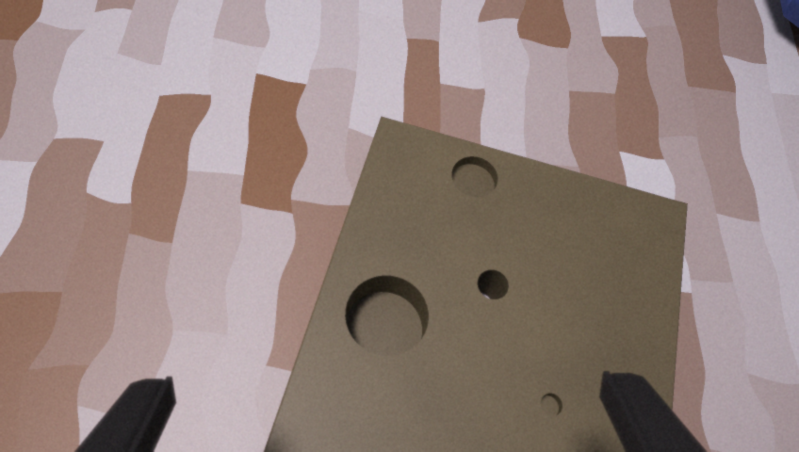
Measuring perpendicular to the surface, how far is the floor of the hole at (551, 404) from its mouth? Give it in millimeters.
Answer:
3
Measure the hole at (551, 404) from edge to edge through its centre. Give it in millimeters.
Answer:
6
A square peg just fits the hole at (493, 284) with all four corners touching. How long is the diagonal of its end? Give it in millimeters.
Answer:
10
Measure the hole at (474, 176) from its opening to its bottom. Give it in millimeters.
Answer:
5
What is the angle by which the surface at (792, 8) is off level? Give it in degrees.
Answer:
63
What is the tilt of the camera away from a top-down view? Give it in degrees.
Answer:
27
